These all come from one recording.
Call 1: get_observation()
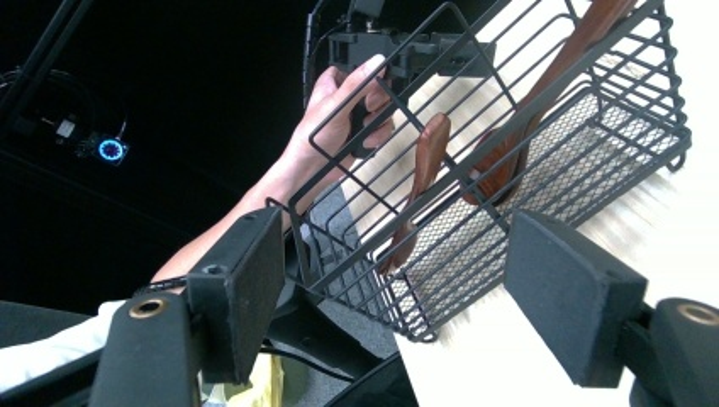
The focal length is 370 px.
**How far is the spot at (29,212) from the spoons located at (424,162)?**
approx. 115.7 centimetres

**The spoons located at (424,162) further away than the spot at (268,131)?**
nope

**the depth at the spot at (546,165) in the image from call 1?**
approx. 27.9 centimetres

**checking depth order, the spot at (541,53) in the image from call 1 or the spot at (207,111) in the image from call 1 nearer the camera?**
the spot at (541,53) in the image from call 1

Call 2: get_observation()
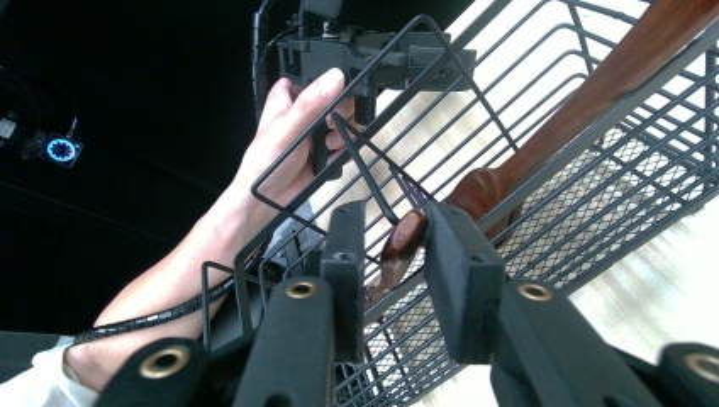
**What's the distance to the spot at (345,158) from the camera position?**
approx. 17.4 centimetres

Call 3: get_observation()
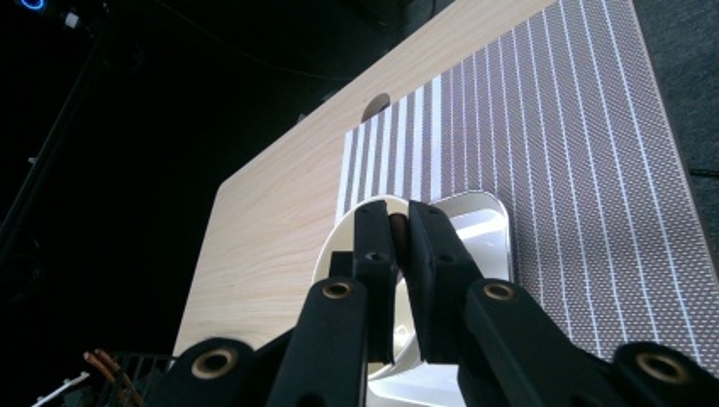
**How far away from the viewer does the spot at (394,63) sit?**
approx. 44.1 centimetres

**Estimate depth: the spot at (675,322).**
approx. 16.9 centimetres

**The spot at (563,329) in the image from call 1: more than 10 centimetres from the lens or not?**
nope

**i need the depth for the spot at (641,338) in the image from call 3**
approx. 17.6 centimetres

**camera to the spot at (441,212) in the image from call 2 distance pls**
approx. 9.3 centimetres

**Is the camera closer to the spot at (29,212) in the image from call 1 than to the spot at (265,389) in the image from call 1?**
yep

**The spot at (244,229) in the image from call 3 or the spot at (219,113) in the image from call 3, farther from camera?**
the spot at (219,113) in the image from call 3

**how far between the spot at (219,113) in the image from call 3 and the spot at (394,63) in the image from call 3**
approx. 120.4 centimetres

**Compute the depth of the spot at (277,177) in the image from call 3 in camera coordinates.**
approx. 59.9 centimetres

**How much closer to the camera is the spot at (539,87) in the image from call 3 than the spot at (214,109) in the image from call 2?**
75.5 centimetres

